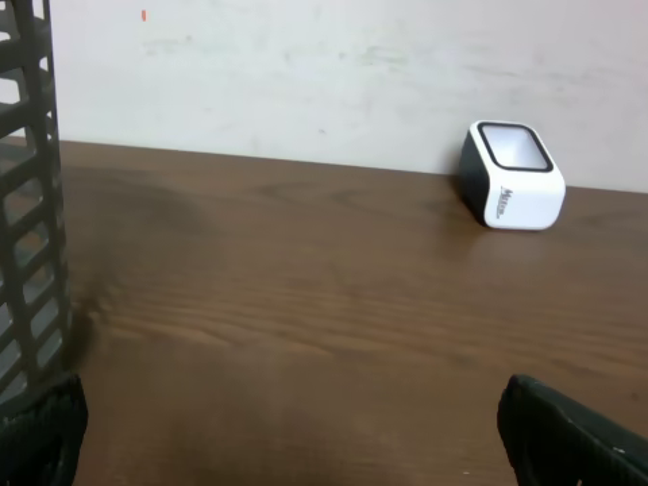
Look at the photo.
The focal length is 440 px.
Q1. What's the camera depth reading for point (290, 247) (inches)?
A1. 16.6 inches.

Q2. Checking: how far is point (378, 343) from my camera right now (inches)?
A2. 13.1 inches.

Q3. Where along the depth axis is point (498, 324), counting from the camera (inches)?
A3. 14.5 inches.

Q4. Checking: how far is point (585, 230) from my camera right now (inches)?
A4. 21.0 inches.

